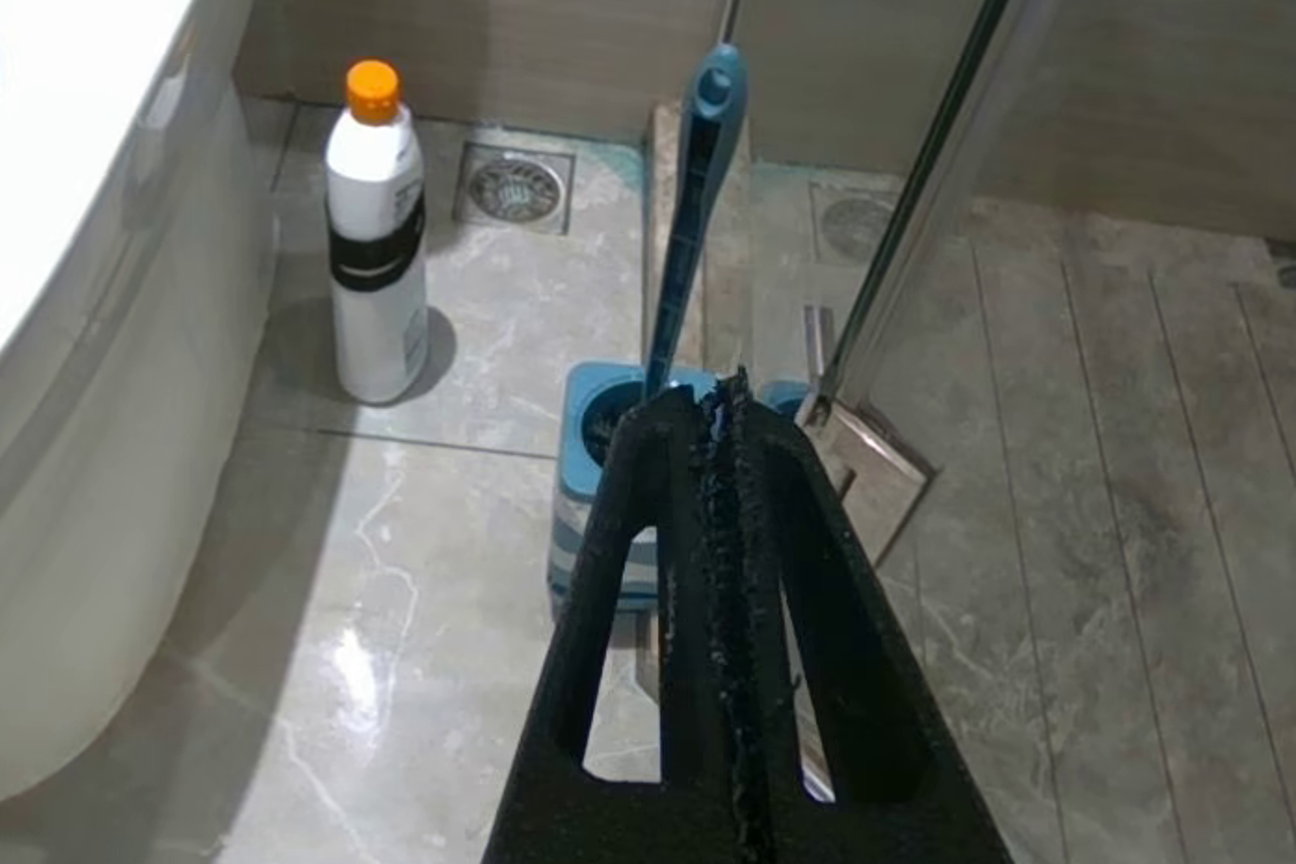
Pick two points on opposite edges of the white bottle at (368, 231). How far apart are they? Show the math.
True size ≈ 5.7 cm
Endpoints: (329, 233), (422, 229)
Size in pixels = √((422 - 329)² + (233 - 229)²) = 93 px
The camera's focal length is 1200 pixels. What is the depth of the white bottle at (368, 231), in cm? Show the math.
Distance from the camera = focal length · true size / size in pixels = 1200 · 5.7 / 93 = 73.5 cm
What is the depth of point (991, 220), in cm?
42.2
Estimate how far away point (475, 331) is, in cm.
89.3
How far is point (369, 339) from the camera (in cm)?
76.9
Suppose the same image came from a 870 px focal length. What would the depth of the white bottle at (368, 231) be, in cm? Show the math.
Distance from the camera = focal length · true size / size in pixels = 870 · 5.7 / 93 = 53.3 cm
